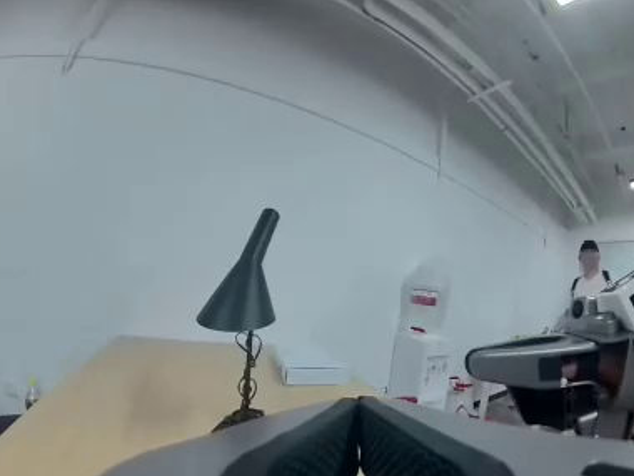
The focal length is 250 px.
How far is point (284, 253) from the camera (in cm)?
131.7
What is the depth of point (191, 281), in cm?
108.5
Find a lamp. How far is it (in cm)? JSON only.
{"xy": [241, 306], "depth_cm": 42.5}
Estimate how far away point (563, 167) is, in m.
2.249
